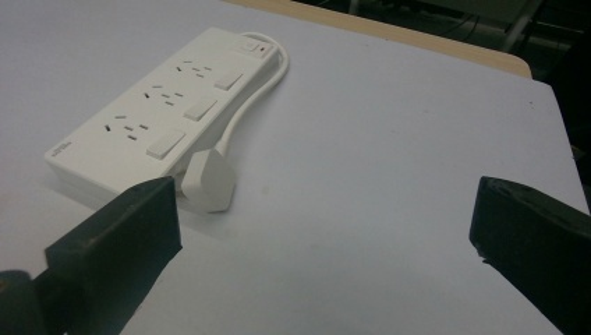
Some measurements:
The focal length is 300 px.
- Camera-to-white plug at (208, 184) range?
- 201 mm
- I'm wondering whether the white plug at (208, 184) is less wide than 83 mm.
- Yes
